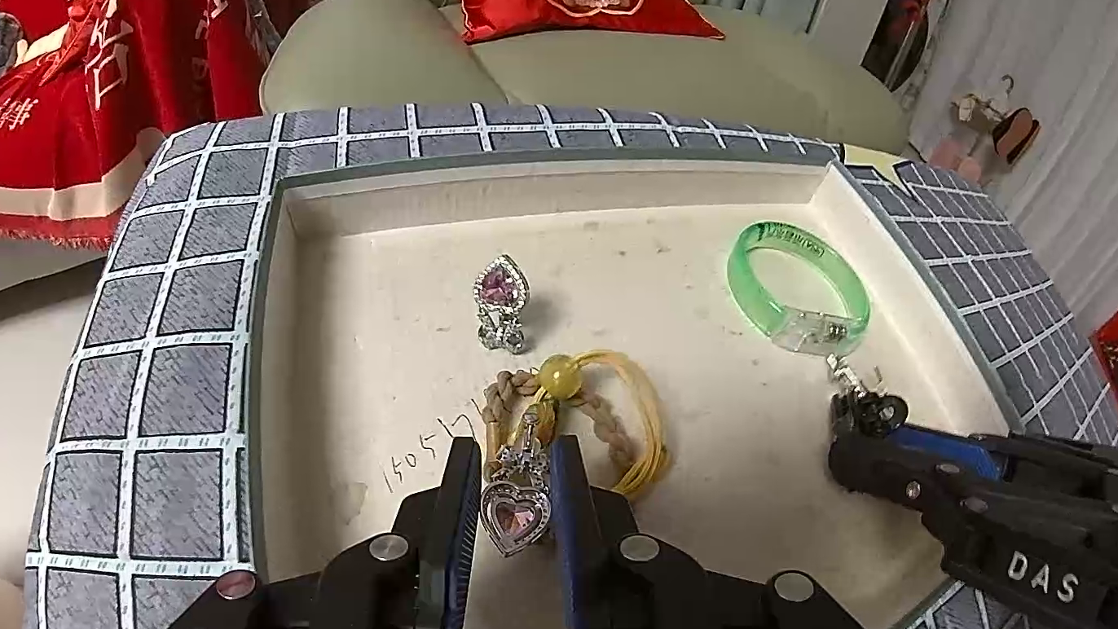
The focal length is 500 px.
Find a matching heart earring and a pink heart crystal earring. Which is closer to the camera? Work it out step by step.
Matching heart earring: at (503, 296), depth ≈ 16.2 cm
Pink heart crystal earring: at (512, 516), depth ≈ 13.3 cm
Comparison: 13.3 < 16.2
Closer to the camera: pink heart crystal earring
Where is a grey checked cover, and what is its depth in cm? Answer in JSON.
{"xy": [169, 336], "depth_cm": 16.1}
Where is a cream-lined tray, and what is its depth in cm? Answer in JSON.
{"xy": [707, 483], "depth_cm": 15.2}
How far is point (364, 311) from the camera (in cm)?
18.1
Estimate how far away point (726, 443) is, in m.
0.162
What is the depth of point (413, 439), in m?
0.153
